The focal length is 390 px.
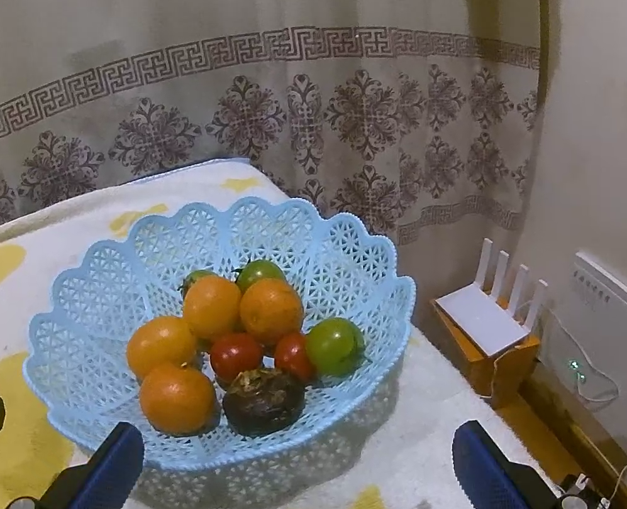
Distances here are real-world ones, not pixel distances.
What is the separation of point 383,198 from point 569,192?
1.513 ft

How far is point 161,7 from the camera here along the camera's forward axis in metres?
0.447

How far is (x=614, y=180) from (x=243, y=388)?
2.683 feet

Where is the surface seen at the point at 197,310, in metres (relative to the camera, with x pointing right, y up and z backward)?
(-0.067, -0.032, -0.217)

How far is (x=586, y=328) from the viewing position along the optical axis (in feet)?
2.368

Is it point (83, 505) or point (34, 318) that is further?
point (34, 318)

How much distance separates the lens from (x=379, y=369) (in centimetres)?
16.1

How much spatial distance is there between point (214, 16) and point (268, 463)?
0.575 metres

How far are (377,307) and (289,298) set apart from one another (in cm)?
5.0

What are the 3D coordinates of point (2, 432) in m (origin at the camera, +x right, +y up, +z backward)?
(-0.211, -0.110, -0.178)

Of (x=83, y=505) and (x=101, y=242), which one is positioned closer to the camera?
(x=83, y=505)

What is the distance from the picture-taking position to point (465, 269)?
3.238 ft

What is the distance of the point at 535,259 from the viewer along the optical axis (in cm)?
85.7

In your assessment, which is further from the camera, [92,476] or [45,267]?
[45,267]

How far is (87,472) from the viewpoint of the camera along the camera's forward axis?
7.0cm

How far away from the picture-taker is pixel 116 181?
55.6cm

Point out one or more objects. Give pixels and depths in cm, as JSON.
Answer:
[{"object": "patterned curtain", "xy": [236, 95], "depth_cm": 56.8}, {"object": "white router", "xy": [488, 328], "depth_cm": 84.9}, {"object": "light blue lattice basket", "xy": [98, 309], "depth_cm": 22.3}, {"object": "white wall panel", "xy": [626, 347], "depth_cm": 61.9}, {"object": "dark mangosteen", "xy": [263, 400], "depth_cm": 16.5}]

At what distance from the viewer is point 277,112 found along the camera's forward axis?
60.1 cm
